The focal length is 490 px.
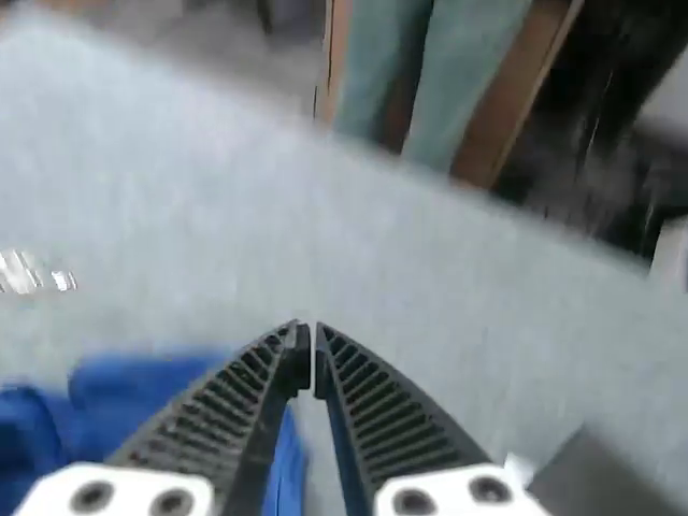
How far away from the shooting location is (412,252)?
17.37 inches

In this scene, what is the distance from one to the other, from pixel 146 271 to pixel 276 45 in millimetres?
1589

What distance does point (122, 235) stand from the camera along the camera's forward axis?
1.443 feet

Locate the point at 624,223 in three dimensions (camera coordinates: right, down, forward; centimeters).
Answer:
(81.6, -8.2, 140.0)

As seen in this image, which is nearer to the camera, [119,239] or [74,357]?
[74,357]

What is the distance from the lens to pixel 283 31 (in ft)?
6.067

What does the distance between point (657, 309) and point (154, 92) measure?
540 mm

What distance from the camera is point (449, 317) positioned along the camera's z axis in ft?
1.342

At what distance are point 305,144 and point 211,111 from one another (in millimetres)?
113

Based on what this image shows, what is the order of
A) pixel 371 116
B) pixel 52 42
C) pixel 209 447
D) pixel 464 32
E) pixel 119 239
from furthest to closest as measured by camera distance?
pixel 371 116 > pixel 464 32 > pixel 52 42 > pixel 119 239 > pixel 209 447

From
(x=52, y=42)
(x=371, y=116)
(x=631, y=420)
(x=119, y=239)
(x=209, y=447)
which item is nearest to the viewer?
(x=209, y=447)

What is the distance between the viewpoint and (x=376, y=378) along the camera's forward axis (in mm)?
106

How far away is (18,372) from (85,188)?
0.179 meters

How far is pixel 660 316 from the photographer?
0.417m

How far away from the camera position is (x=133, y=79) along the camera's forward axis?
0.552 metres

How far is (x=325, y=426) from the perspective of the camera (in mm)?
360

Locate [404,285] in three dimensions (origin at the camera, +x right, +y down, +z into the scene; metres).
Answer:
(0.058, 0.029, 0.424)

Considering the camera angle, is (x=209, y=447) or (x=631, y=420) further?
(x=631, y=420)

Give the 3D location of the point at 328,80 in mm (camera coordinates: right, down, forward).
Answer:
(-27, -492, 1401)

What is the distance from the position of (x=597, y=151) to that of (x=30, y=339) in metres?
1.622

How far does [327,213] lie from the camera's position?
46.1 centimetres

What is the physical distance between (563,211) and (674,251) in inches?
12.86

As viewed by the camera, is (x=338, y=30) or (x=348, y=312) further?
(x=338, y=30)
